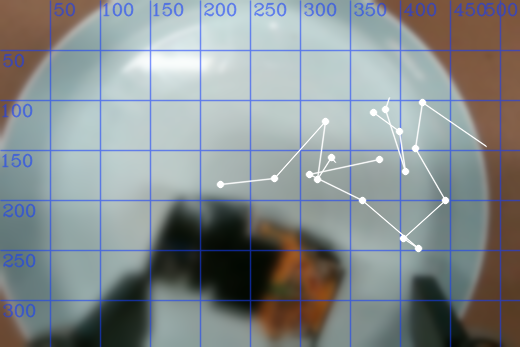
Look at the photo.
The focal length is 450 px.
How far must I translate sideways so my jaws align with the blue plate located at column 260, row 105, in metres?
left 0.009

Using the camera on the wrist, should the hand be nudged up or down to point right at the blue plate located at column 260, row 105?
up

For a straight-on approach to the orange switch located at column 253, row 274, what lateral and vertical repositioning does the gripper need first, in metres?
left 0.009 and up 0.013

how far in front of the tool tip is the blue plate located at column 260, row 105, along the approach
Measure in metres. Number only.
0.024

